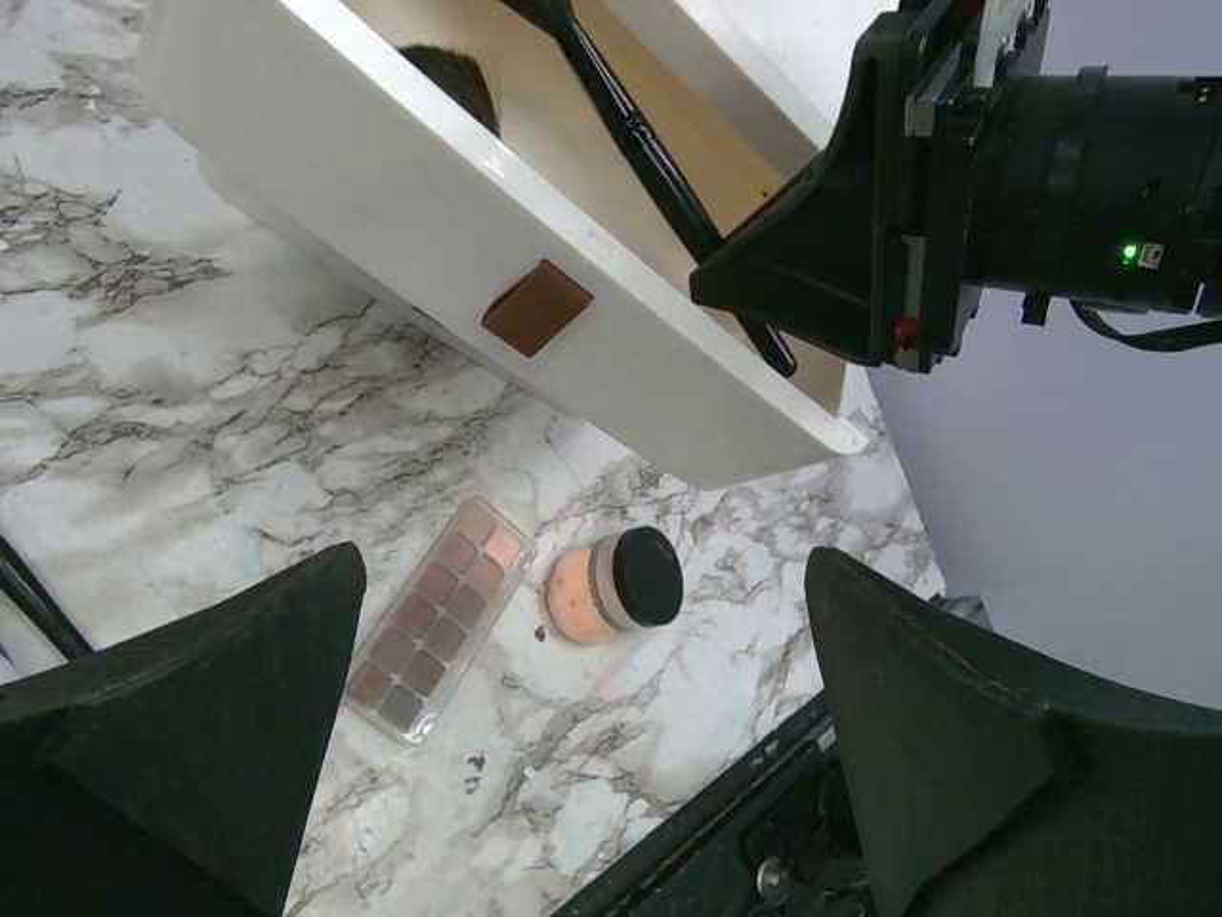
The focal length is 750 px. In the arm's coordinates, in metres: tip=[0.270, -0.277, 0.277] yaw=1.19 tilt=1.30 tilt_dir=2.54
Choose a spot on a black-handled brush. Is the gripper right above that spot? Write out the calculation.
Black-handled brush: pixel (652, 176)
Where the gripper would land: (247, 664)
Gap right in the image ≈ 0.057 m
Gap up in the image ≈ 0.156 m
Image right, in the arm's axes = (cos(yaw), sin(yaw)) = (cos(1.19), sin(1.19)) = (0.372, 0.928)
Image up, in the arm's axes = (-sin(yaw), cos(yaw)) = (-0.928, 0.372)
Move = gap right × image right + gap up × image up = 0.057 × (0.372, 0.928) + 0.156 × (-0.928, 0.372) = (-0.124, 0.111) m
Target = tip + move = (0.270, -0.277) + (-0.124, 0.111) = (0.146, -0.166) m
Distance to move = √((-0.124)² + 0.111²) = 0.166 m
Lined up (within 0.02 m)? 0.166 ≥ 0.02, so no
